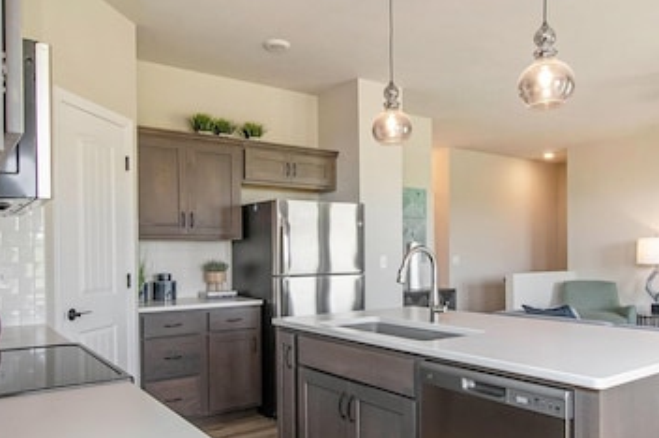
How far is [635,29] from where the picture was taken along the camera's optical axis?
3812 millimetres

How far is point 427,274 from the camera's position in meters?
5.87

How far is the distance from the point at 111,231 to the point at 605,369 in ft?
9.58

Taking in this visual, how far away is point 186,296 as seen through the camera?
4573mm

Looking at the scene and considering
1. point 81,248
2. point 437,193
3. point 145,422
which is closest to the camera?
point 145,422

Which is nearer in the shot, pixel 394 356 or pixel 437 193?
pixel 394 356

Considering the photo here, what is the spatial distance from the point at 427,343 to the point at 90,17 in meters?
2.70

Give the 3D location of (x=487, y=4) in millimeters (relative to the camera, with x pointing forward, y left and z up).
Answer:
(3475, -962, 1289)

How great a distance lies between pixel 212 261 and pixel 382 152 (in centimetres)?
180

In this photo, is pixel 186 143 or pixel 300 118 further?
pixel 300 118

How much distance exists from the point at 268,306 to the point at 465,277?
13.6ft

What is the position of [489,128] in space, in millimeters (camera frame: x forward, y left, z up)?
(6640, -1892, 1053)

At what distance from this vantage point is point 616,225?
7.08 metres

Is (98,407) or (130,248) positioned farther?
(130,248)

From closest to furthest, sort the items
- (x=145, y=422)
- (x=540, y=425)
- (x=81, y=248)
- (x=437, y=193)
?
(x=145, y=422) < (x=540, y=425) < (x=81, y=248) < (x=437, y=193)

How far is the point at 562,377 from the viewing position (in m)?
1.55

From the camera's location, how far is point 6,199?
1.28 m

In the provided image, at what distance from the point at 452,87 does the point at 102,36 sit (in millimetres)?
2982

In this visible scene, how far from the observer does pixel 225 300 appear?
4323 mm

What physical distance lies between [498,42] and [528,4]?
2.01 feet

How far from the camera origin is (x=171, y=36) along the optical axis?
399 centimetres

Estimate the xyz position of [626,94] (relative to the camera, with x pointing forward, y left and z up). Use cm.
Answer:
(530, -279, 115)

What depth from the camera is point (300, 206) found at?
4351 mm
